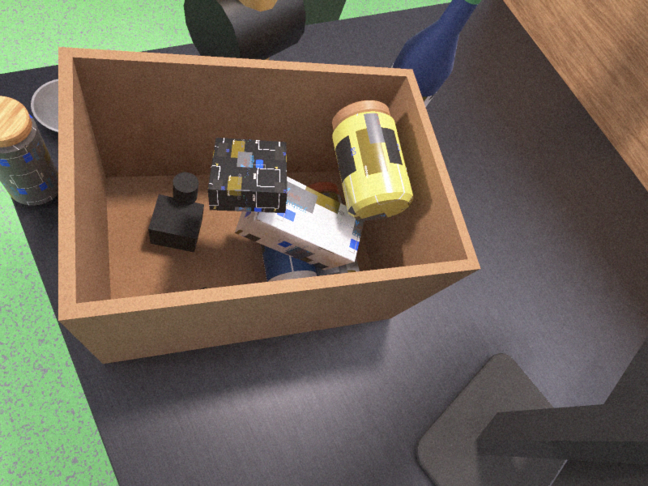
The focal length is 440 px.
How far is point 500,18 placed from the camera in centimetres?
102.9

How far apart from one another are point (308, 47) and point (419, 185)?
0.431m

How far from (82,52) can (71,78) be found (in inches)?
1.32

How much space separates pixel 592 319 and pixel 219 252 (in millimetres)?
635

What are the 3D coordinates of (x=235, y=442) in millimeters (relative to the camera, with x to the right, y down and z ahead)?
(-105, 237, 525)

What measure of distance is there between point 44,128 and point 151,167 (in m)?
0.159

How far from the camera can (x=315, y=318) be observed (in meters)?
0.526

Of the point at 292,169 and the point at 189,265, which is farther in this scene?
the point at 292,169

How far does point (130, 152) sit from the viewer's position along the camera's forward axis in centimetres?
56.2

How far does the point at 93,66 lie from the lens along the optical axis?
1.395 ft

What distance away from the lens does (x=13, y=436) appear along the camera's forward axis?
1132 millimetres

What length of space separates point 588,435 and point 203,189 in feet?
1.807

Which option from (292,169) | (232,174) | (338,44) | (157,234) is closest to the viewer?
(232,174)

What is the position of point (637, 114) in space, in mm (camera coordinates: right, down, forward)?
(642, -263, 906)

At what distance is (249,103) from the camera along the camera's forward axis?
1.709 ft

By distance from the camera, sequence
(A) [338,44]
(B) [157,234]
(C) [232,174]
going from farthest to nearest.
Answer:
1. (A) [338,44]
2. (B) [157,234]
3. (C) [232,174]

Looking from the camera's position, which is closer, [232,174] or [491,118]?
[232,174]

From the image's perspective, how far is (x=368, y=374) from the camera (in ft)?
1.986

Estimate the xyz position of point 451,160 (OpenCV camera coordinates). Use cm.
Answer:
(23.3, -15.0, 80.7)

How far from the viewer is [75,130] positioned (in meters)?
0.395

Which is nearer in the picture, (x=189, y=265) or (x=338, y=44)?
(x=189, y=265)

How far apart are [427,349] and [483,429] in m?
0.129

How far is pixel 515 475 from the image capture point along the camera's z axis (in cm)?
60.0
